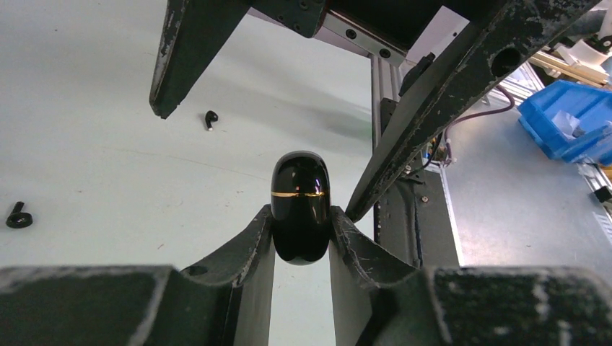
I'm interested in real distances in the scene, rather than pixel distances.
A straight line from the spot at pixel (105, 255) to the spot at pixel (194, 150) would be 162 mm long.
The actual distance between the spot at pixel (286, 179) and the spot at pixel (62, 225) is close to 307 mm.
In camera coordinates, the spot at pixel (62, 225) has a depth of 303 mm.
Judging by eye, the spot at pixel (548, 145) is 667 mm from the camera.
